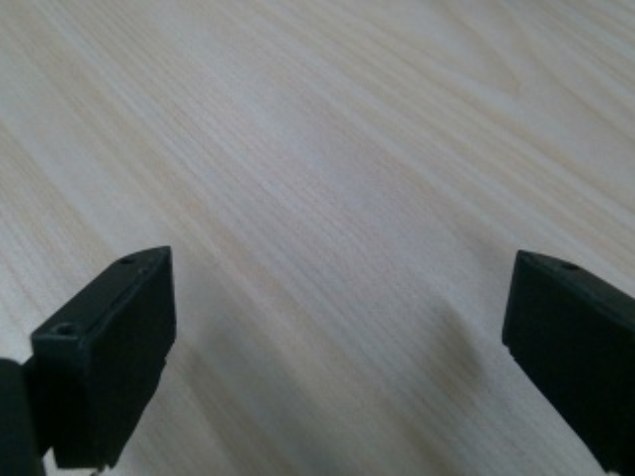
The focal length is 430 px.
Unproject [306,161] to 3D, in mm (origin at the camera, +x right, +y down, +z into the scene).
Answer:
(-4, -24, 133)

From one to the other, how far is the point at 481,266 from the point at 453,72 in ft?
0.23

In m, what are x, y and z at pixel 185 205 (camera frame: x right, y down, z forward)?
(-0.039, -0.010, 0.124)

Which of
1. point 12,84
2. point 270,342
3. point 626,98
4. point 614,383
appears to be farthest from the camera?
point 626,98

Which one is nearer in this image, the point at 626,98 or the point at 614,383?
the point at 614,383

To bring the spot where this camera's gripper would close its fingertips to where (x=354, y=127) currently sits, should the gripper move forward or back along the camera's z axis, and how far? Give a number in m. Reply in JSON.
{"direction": "forward", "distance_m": 0.026}

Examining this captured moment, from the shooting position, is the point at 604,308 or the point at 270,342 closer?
the point at 604,308

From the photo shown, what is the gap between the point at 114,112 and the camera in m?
0.13

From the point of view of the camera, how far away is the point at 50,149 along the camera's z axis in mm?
126

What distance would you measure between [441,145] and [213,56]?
0.08 meters

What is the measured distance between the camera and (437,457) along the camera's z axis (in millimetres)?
107

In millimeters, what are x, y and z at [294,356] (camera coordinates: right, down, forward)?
(-6, 31, 112)

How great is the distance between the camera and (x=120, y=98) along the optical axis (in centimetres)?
13.5

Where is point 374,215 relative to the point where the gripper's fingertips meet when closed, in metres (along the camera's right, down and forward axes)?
(0.013, -0.013, 0.016)

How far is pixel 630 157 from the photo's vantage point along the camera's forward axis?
14.5cm

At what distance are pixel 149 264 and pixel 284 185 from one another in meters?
0.06

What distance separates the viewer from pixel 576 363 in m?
0.07

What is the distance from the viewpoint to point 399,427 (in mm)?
109

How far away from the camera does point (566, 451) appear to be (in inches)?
4.37

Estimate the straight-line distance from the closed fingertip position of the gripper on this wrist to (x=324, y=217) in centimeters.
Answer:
1.9

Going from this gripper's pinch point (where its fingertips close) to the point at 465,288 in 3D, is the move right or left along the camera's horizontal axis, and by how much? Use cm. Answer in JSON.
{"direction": "right", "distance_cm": 3.8}

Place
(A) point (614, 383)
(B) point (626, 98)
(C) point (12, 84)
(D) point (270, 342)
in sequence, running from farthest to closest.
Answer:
1. (B) point (626, 98)
2. (C) point (12, 84)
3. (D) point (270, 342)
4. (A) point (614, 383)

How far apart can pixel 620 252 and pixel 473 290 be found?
0.158ft

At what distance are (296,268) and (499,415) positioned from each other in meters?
0.07

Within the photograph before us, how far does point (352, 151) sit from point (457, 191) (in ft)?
0.11

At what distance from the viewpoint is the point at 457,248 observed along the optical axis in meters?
0.13
